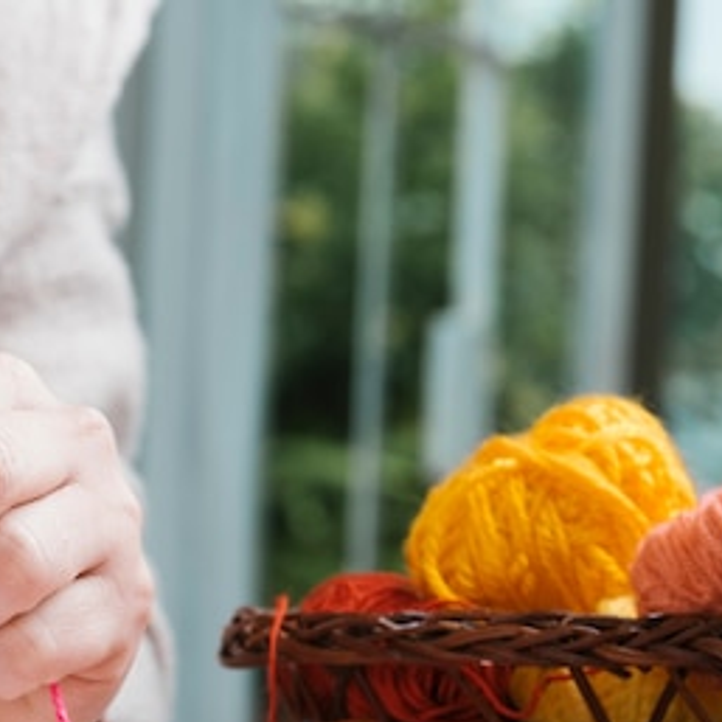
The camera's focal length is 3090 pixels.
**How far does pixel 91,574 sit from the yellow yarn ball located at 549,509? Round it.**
12 centimetres

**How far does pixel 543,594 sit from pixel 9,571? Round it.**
15 centimetres

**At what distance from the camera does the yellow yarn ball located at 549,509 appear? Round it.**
77 centimetres

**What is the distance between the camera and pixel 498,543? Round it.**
78 centimetres

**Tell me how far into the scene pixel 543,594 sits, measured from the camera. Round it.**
78 centimetres

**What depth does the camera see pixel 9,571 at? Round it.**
73 centimetres

